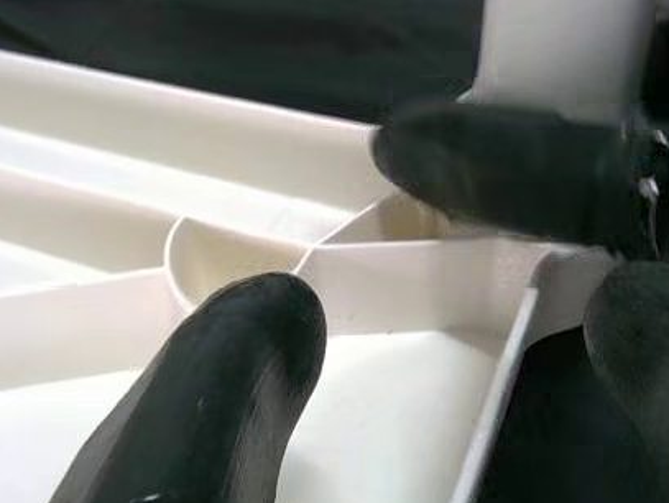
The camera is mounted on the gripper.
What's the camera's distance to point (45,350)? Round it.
Roughly 16 centimetres.

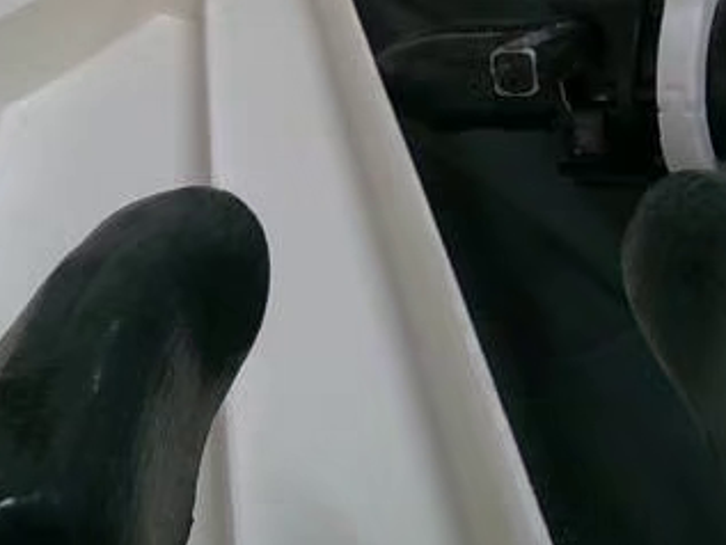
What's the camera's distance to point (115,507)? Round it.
Roughly 6 centimetres.

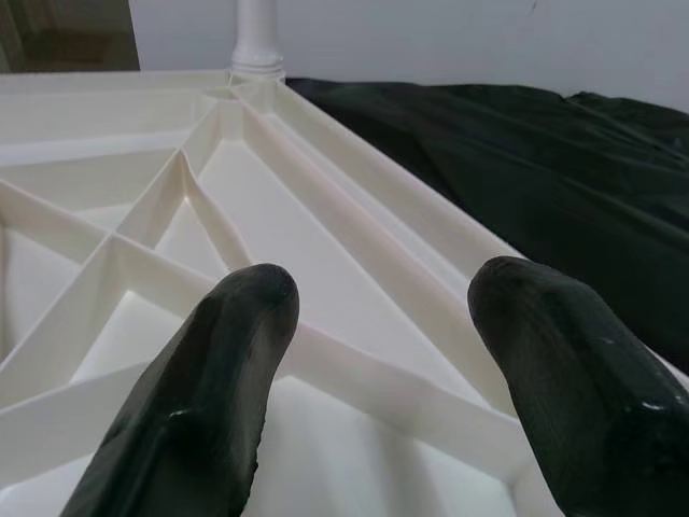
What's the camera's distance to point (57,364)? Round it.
Roughly 14 centimetres.

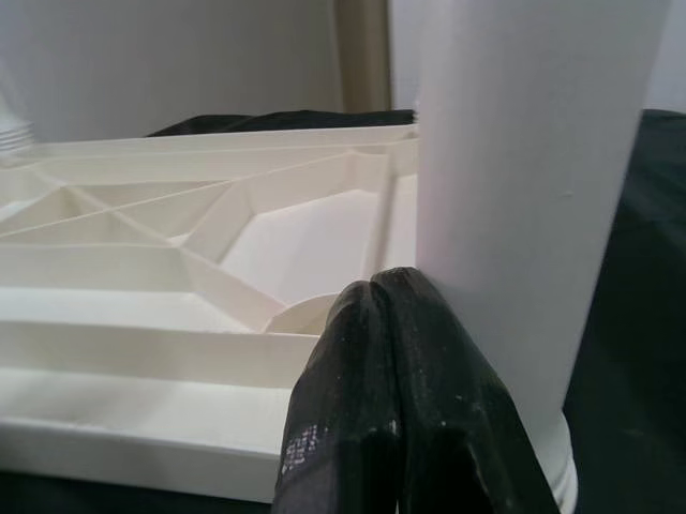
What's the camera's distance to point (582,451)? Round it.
Roughly 14 centimetres.

